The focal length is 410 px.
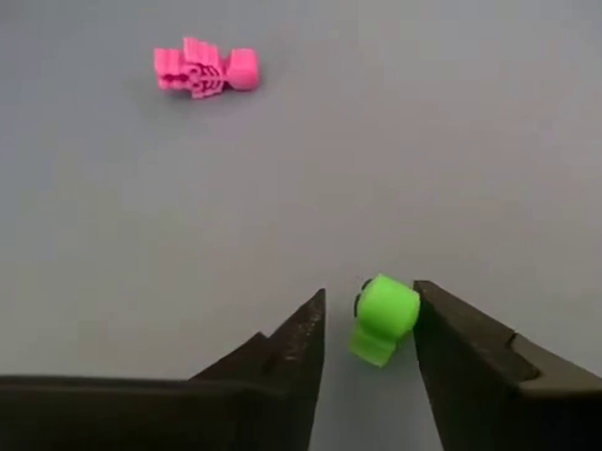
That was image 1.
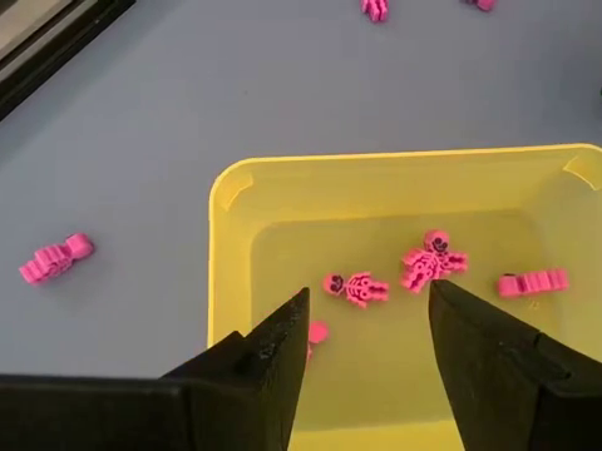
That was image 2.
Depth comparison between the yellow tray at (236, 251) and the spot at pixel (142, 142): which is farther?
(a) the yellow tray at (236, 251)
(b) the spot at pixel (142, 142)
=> (b) the spot at pixel (142, 142)
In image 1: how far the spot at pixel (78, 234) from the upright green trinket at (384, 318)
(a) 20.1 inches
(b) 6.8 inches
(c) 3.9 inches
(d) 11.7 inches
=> (c) 3.9 inches
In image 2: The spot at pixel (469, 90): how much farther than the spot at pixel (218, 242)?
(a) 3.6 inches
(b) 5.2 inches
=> (a) 3.6 inches
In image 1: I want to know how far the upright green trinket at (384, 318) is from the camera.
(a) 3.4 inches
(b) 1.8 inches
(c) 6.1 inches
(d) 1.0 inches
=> (a) 3.4 inches
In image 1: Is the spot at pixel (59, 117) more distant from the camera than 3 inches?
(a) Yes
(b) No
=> (a) Yes
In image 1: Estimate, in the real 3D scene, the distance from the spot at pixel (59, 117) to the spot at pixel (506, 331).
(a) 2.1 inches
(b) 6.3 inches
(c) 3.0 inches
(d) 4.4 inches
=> (b) 6.3 inches
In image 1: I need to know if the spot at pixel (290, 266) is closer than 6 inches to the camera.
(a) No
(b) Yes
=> (b) Yes
